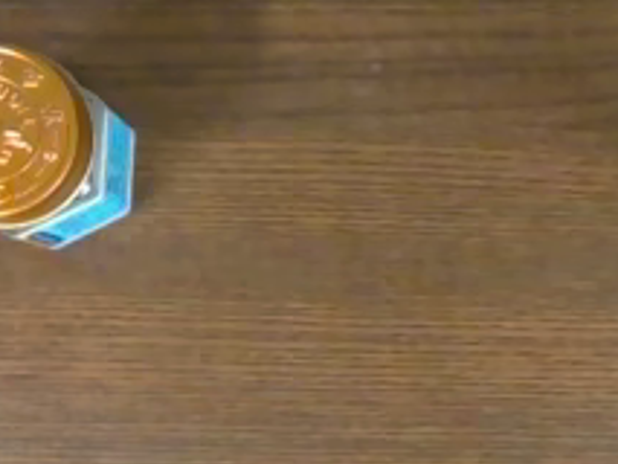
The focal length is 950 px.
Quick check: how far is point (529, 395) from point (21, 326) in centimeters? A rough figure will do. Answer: ~14 centimeters
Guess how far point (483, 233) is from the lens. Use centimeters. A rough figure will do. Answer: ~27 centimeters
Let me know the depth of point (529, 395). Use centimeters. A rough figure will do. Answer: ~26 centimeters
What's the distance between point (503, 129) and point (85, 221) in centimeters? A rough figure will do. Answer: ~12 centimeters
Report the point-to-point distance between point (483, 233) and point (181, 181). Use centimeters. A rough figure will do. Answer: ~9 centimeters
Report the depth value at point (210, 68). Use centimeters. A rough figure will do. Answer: ~28 centimeters
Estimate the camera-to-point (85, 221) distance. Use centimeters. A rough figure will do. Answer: ~26 centimeters
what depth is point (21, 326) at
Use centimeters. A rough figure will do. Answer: ~28 centimeters
